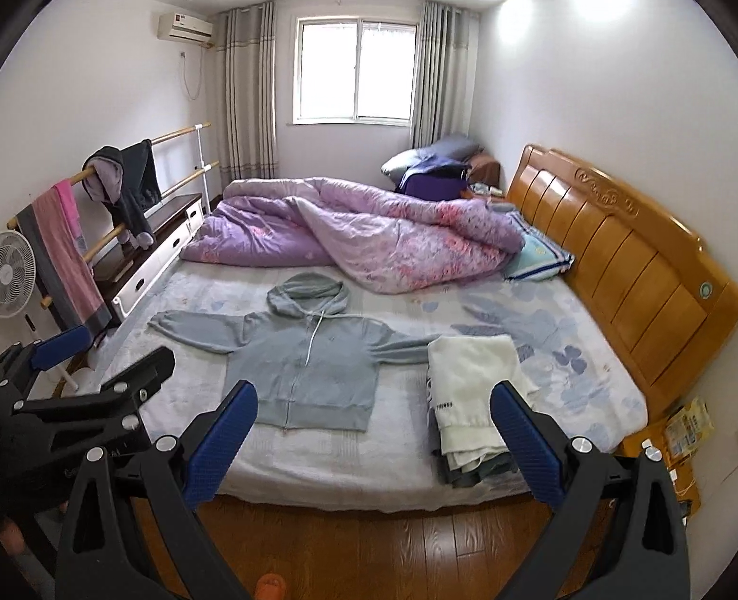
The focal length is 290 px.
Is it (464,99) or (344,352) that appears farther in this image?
(464,99)

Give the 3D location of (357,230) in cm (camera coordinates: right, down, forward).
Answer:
(-5.0, -29.9, 124.1)

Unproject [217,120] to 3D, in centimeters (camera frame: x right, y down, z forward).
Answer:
(-179.9, -212.9, 264.7)

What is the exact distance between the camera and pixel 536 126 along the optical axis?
1598 millimetres

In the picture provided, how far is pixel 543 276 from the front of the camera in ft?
4.106

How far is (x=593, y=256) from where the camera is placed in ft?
3.493

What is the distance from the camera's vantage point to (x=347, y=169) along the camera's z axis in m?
3.257

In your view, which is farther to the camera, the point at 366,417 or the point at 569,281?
the point at 569,281

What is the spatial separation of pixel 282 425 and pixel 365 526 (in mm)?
557

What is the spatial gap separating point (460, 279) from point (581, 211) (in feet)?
2.540

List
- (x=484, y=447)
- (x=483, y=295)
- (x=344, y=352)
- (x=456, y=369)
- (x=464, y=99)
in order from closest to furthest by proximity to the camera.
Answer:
1. (x=484, y=447)
2. (x=456, y=369)
3. (x=344, y=352)
4. (x=483, y=295)
5. (x=464, y=99)

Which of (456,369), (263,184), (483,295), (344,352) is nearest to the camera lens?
(456,369)

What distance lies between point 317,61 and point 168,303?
3146mm

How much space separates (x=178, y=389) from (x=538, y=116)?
2.548 meters

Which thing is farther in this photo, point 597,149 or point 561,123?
point 561,123

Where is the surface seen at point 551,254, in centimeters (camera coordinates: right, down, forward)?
(92.4, -23.4, 126.5)

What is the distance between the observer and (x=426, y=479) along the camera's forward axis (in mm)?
604

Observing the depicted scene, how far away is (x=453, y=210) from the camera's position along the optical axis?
3.997 feet

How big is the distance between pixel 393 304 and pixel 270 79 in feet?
9.970

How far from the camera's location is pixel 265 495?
623 millimetres

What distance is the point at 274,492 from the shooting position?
59.8 cm

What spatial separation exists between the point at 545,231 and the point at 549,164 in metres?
0.462

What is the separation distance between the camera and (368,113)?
9.758ft
